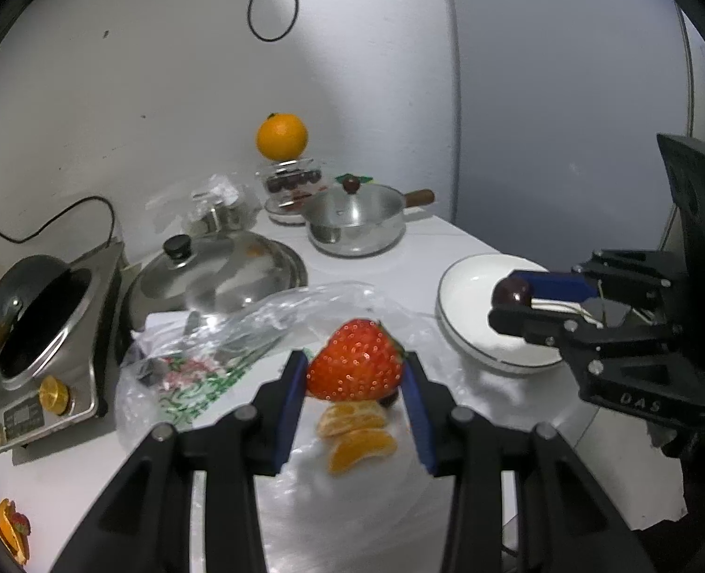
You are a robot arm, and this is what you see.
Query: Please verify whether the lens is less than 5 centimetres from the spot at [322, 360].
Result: no
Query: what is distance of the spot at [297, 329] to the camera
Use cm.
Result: The depth is 32.7 centimetres.
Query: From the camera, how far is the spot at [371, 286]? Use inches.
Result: 11.7 inches from the camera.
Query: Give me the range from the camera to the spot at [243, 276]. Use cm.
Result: Looks like 34.8 centimetres.
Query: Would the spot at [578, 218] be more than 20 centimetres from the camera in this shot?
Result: yes
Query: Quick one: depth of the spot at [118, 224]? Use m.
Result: Around 0.463 metres.
